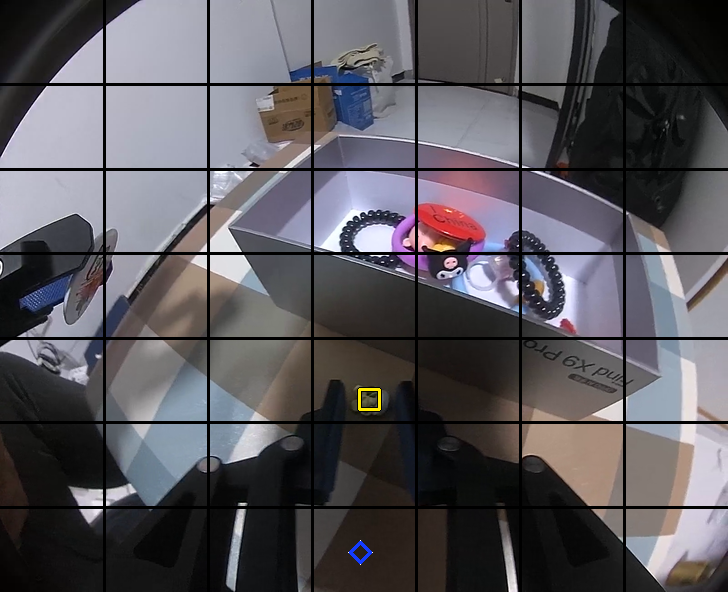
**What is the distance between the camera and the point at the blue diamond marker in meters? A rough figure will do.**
Approximately 0.09 meters.

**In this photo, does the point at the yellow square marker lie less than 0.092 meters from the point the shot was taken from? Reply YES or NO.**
NO

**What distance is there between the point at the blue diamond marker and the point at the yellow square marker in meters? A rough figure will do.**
Best guess: 0.07 meters.

